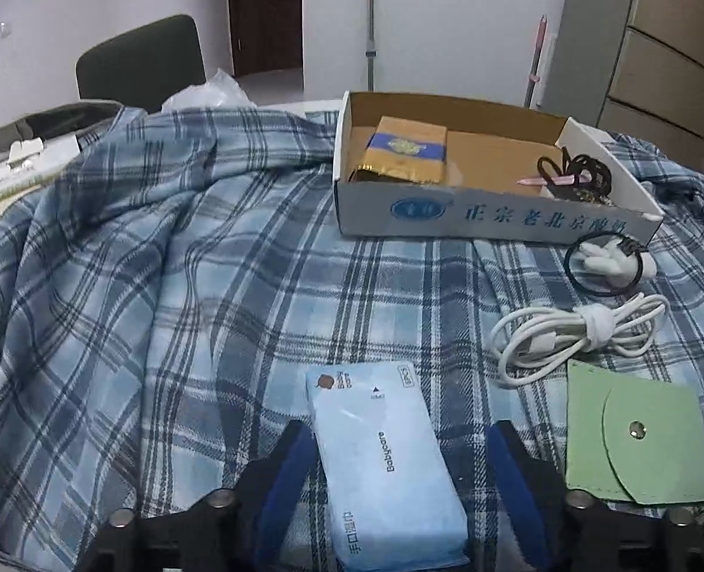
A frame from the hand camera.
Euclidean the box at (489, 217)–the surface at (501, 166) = 5 in.
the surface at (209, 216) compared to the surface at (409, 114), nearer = The surface at (209, 216).
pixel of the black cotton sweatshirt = Black cotton sweatshirt not found.
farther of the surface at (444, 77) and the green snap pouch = The surface at (444, 77).
